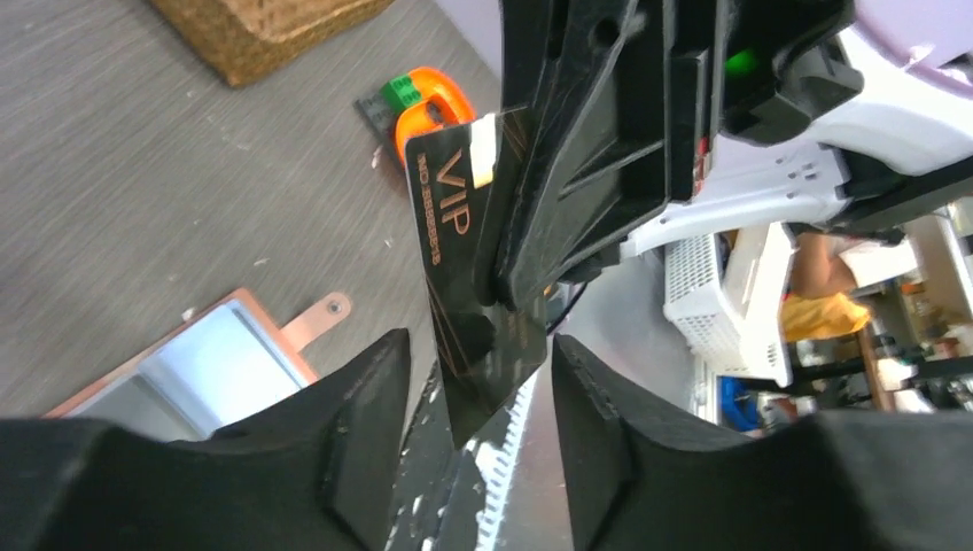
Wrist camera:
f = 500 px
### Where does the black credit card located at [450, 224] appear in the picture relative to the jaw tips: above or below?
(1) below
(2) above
2

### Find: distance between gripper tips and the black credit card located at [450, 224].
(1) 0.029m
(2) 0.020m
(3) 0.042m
3

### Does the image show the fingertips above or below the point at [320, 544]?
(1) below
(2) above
2

